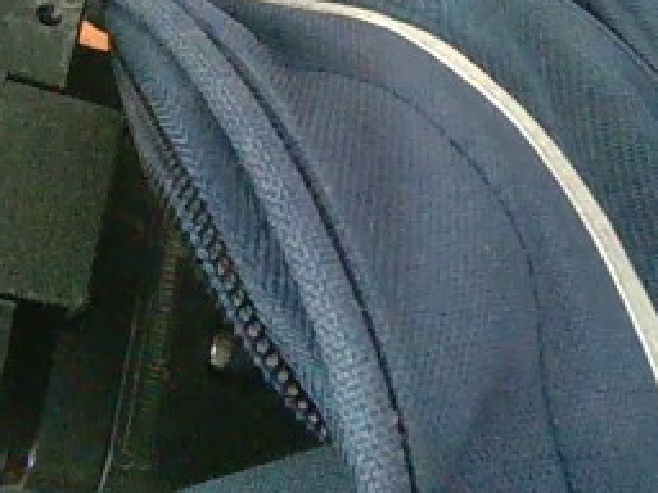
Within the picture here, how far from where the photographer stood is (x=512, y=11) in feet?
0.701

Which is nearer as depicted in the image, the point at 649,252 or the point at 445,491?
the point at 445,491

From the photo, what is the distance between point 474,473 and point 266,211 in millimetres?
35

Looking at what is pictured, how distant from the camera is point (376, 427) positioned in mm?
91

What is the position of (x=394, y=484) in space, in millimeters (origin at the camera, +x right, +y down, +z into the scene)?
(6, 21, 88)

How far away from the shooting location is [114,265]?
13.2cm

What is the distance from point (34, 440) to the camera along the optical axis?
0.416 ft

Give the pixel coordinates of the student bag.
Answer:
(646, 363)

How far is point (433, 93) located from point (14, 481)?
7.8 cm

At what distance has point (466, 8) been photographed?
21.3 centimetres

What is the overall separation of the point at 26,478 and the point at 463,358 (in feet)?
0.186

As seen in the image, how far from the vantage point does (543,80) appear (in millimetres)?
202

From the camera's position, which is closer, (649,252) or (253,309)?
(253,309)

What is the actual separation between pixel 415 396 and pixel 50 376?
0.053 m

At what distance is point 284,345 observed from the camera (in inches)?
4.11

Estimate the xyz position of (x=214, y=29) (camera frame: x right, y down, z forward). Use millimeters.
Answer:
(-14, -27, 126)

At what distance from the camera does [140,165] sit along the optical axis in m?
0.133
